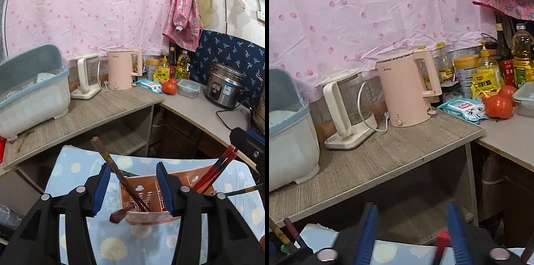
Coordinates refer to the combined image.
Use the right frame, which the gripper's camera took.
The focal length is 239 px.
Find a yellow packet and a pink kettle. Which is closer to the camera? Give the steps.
Yellow packet: pixel (482, 82), depth ~ 80.0 cm
Pink kettle: pixel (407, 93), depth ~ 72.3 cm
Compare the depths: 72.3 < 80.0
Answer: pink kettle
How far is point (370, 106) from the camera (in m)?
0.79
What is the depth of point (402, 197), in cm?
100.7
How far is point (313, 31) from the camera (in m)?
0.68
